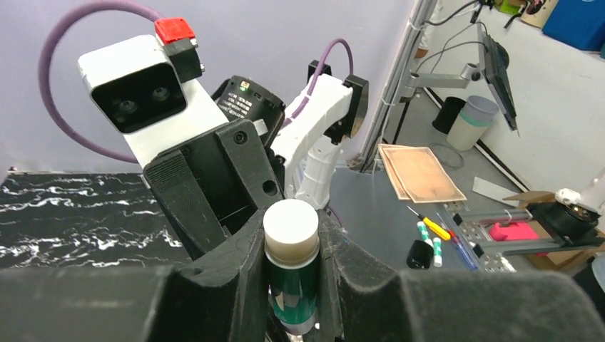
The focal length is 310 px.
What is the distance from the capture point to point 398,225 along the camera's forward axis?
862mm

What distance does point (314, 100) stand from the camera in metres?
0.423

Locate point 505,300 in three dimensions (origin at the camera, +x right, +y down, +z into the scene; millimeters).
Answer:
(22, 13, 32)

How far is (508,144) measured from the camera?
2437 mm

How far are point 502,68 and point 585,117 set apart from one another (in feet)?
5.862

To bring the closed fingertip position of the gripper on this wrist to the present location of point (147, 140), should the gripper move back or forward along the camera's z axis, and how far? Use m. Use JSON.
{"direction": "forward", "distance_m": 0.026}

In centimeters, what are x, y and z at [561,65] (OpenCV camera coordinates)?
(177.6, -72.5, 204.1)

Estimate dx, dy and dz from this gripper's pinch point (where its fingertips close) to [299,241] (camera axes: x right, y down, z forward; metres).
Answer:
(0.003, 0.002, -0.058)

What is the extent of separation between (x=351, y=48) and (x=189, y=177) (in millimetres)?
707

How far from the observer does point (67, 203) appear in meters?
0.760

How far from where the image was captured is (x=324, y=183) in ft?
2.019

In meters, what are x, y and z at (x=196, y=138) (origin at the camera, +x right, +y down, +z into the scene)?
(-0.057, -0.020, 0.174)

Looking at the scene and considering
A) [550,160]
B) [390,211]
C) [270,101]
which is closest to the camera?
[270,101]

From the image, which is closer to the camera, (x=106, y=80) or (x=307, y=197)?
(x=106, y=80)

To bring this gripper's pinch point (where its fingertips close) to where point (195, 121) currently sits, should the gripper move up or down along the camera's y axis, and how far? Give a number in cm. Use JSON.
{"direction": "up", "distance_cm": 4.9}

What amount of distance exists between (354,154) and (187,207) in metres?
0.899

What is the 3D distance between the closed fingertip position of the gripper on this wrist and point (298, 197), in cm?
49.8

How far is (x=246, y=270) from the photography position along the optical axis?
7.5cm

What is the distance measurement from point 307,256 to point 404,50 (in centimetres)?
80.1

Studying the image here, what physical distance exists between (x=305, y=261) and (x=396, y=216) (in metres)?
0.843

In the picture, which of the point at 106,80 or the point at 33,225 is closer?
the point at 106,80

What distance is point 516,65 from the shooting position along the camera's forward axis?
7.637 feet

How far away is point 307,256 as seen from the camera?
3.79 inches

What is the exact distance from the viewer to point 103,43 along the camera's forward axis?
2.125 ft

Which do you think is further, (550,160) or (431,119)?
(431,119)

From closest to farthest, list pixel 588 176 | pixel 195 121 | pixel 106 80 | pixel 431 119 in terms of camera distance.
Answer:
1. pixel 106 80
2. pixel 195 121
3. pixel 588 176
4. pixel 431 119

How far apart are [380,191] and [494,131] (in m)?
2.150
